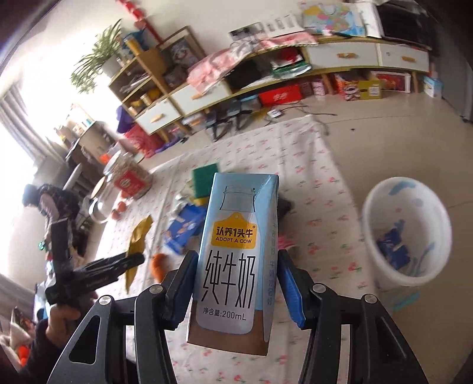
[request] how wide the blue printed carton at column 235, row 278 is? (in millimeters) Roughly is fine. Digits only.
[reply] 45
